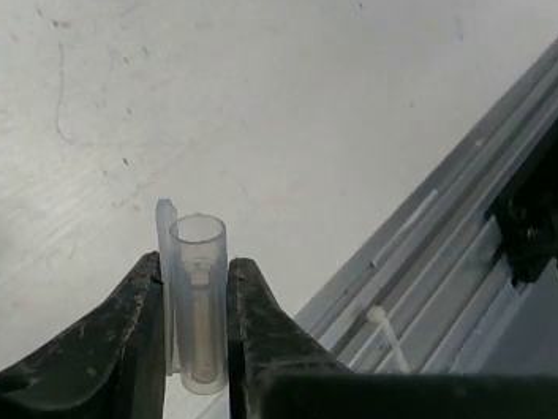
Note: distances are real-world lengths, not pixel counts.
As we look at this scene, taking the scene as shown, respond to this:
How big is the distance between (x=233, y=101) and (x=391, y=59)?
0.111 metres

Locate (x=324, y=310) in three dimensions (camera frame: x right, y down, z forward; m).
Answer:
(0.021, 0.048, 0.301)

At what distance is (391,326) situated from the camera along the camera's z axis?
1.114 feet

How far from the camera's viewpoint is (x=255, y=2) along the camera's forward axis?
0.260 metres

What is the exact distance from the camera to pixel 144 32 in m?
0.223

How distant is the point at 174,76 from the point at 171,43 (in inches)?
0.49

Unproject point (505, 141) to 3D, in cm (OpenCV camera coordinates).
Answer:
(14.9, -4.5, 42.5)

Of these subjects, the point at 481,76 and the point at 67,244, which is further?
the point at 481,76

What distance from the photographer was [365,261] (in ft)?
1.052

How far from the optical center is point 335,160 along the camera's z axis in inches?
11.76

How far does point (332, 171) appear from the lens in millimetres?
298

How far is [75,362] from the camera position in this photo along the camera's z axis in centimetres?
8.2

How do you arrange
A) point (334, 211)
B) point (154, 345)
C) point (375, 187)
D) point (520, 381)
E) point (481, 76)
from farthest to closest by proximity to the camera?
point (481, 76) → point (375, 187) → point (334, 211) → point (154, 345) → point (520, 381)

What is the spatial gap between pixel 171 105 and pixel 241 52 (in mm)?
42

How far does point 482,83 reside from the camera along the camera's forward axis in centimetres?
39.4

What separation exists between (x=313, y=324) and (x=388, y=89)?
12.7 centimetres

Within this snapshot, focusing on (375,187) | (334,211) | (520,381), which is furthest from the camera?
(375,187)

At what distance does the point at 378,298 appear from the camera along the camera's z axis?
0.332 m

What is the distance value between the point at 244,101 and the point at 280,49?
3.2cm

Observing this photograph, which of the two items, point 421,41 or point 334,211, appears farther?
point 421,41

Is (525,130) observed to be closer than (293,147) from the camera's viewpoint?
No

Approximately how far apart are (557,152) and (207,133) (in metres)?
0.303

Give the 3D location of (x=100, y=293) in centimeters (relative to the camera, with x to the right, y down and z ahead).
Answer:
(-6.3, 2.9, 21.4)
